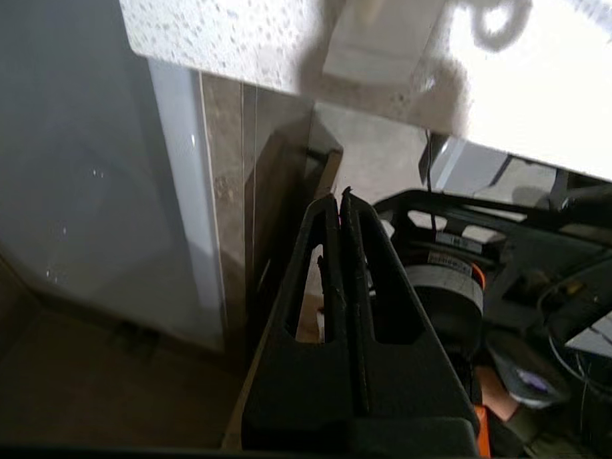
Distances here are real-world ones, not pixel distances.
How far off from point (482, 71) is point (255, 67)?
0.13m

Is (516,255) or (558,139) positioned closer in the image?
(558,139)

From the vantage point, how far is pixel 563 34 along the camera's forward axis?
0.694 ft

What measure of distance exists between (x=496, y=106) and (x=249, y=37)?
149mm

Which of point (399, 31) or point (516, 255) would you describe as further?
point (516, 255)

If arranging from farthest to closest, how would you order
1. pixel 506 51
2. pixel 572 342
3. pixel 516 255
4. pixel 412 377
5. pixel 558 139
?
pixel 572 342
pixel 516 255
pixel 558 139
pixel 506 51
pixel 412 377

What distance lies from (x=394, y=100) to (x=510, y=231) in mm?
161

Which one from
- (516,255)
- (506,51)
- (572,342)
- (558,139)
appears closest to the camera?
(506,51)

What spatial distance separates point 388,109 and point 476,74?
0.05 metres

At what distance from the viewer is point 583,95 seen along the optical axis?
23.0 cm

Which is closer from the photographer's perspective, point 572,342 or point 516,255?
point 516,255

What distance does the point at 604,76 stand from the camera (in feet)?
0.72

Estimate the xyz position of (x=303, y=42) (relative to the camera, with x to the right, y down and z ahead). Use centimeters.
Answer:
(-0.2, -10.8, 25.1)

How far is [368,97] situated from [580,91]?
0.373ft

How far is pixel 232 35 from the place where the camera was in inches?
10.22

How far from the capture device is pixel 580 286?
36.9cm

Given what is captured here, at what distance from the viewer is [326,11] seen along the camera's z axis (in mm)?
235

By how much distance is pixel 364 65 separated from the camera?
0.829ft

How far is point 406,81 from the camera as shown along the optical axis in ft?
0.83

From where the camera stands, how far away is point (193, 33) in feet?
0.87

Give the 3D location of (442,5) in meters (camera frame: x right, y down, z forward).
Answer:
(0.068, -0.112, 0.218)

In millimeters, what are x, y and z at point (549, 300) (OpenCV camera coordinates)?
(220, 64, 393)
